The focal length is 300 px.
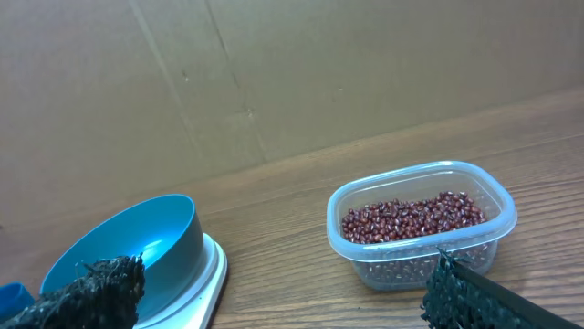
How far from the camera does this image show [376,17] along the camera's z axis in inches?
20.33

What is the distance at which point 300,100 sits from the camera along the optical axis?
0.59m

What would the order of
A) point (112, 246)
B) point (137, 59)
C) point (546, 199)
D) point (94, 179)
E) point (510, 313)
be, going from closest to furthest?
point (510, 313) < point (546, 199) < point (112, 246) < point (137, 59) < point (94, 179)

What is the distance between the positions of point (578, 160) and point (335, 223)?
323mm

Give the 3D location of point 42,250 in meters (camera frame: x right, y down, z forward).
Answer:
(-0.526, 0.186, 0.623)

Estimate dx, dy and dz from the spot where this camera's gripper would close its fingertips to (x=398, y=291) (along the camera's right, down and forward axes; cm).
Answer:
(10.4, 8.7, 18.7)

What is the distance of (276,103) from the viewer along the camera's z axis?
602 mm

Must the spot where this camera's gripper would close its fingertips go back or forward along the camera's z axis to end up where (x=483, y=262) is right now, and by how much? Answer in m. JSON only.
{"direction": "forward", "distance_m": 0.157}

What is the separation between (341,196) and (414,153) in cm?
23.5

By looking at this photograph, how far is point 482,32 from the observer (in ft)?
1.67

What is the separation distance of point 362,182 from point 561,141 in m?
0.30

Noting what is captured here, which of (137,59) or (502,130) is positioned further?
(137,59)

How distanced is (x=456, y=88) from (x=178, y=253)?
1.796ft

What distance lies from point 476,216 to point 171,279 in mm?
303

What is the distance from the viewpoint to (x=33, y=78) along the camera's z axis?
630 millimetres

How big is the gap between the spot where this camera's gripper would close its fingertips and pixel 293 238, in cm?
31.3

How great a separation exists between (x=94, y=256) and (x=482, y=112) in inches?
26.12

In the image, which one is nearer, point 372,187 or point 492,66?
point 372,187

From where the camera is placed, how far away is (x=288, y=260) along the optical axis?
1.200ft

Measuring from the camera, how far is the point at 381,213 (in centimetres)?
32.3

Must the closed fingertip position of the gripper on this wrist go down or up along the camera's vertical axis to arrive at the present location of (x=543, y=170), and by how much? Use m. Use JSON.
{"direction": "up", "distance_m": 0.026}

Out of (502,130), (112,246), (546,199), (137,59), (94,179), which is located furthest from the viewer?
(94,179)

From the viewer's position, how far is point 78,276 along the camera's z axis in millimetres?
335

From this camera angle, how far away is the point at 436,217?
0.976 ft

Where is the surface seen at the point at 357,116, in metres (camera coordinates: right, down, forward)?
(0.136, -0.094, 0.596)

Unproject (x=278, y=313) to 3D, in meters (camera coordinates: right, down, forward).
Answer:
(-0.011, 0.155, 0.303)

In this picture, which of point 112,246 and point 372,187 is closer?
point 372,187
